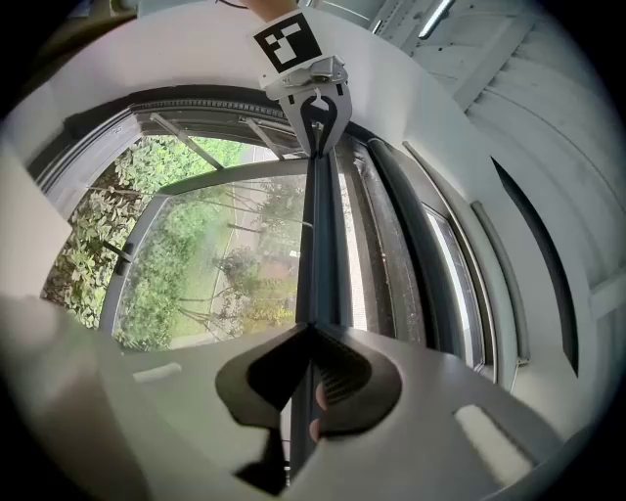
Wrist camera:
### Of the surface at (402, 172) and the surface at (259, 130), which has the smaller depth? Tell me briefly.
The surface at (402, 172) sits closer.

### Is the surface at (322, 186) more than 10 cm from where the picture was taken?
yes

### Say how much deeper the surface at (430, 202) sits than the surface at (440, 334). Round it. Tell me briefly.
Just about 42 cm.

